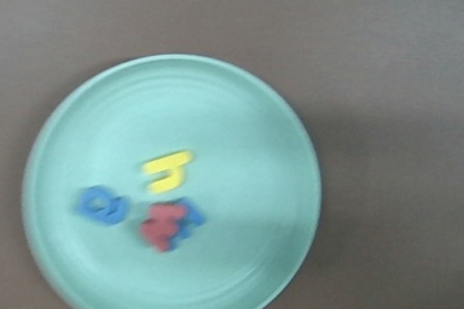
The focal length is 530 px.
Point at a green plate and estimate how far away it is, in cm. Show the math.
Pixel: (253, 182)
Endpoints: (22, 197), (319, 197)
Apparent span = 319 - 22 = 297 px
Physical span ≈ 20.2 cm
Depth = focal length × physical span / apparent span = 530 × 20.2 / 297 = 36.0 cm
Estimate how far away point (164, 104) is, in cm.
37.0
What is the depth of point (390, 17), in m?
0.374
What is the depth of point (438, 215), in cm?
40.1
